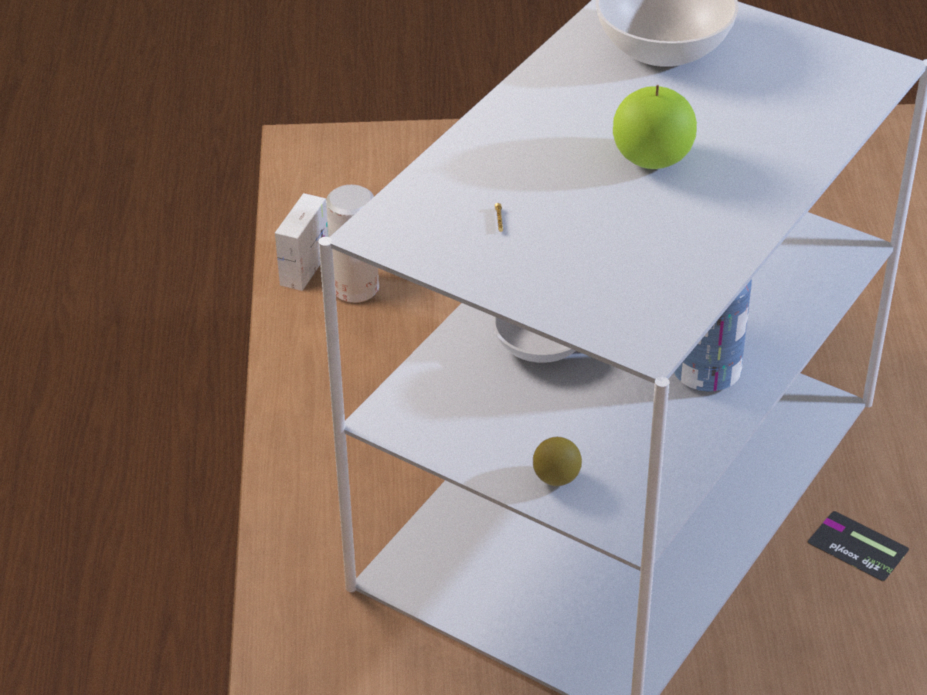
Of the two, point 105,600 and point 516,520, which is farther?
point 105,600

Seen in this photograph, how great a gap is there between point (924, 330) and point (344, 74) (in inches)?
74.32

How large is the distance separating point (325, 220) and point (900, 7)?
2105 mm

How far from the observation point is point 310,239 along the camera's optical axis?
2.20 meters

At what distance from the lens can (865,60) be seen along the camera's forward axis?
5.831ft

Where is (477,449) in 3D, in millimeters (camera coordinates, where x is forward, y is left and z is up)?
(1711, -13, -91)

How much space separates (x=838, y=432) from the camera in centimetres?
202.7

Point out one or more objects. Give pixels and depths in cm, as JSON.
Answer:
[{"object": "box", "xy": [301, 241], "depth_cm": 217.3}, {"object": "card", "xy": [858, 545], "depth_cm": 191.5}]

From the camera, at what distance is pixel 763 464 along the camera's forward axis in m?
1.99

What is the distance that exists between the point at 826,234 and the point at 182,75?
2.13 meters

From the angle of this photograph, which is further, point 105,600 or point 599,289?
point 105,600

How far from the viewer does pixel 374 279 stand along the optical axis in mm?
2183

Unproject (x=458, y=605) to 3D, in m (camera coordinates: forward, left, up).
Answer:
(1.857, 0.005, -0.248)

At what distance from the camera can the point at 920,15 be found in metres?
3.94

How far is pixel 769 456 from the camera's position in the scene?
200.1cm

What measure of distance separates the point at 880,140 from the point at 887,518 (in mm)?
647

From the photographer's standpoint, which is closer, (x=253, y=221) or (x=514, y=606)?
(x=514, y=606)

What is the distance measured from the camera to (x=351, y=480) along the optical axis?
198.9cm
